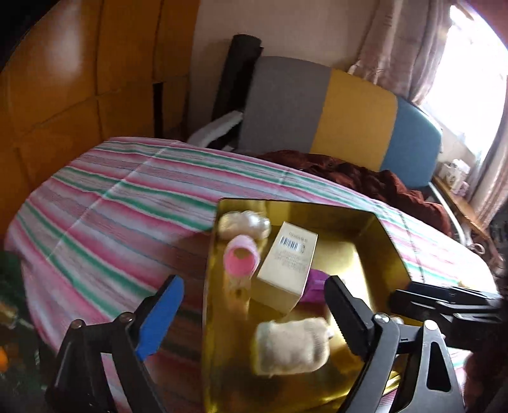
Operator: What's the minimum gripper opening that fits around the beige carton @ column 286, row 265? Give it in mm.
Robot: Approximately 50mm.
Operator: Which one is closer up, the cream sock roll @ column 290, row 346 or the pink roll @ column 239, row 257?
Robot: The nearer one is the cream sock roll.
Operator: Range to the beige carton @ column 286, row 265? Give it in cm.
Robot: Depth: 20.4cm.
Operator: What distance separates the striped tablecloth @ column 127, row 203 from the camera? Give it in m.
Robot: Somewhere near 0.309m.
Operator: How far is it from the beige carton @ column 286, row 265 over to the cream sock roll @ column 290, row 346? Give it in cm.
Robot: Around 8.6cm.
